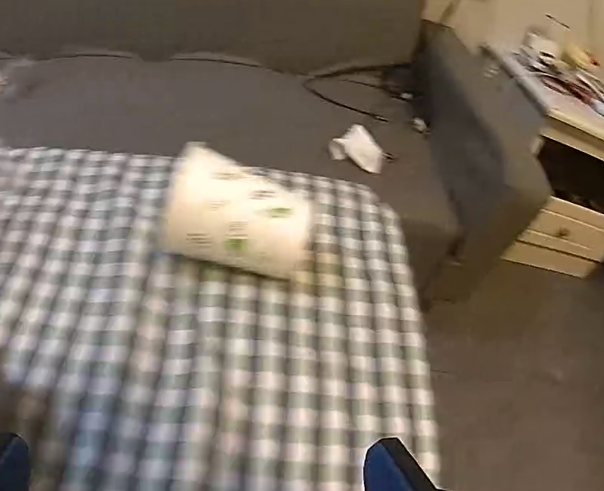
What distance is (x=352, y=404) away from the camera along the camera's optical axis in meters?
0.255

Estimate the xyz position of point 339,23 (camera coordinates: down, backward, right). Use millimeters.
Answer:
(-495, -971, 105)

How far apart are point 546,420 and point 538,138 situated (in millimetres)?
605

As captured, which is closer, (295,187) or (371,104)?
(295,187)

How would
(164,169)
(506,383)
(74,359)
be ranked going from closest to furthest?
(74,359) → (164,169) → (506,383)

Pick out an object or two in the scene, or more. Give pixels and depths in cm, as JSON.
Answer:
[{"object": "cloth", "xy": [238, 409], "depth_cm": 23.7}]

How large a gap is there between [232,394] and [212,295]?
69mm

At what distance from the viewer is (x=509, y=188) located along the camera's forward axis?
0.676 meters

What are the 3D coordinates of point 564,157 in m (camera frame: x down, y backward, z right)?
(-0.282, -1.236, 0.799)

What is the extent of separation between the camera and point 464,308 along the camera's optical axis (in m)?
1.055

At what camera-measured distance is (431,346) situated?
0.953 meters

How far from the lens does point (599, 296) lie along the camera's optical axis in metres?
1.244

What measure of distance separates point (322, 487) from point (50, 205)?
270mm

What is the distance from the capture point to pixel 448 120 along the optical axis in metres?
0.876

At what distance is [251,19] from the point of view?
951mm

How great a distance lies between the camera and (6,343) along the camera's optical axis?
8.97 inches

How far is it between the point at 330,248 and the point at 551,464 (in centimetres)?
83.6

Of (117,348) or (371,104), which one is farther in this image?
(371,104)
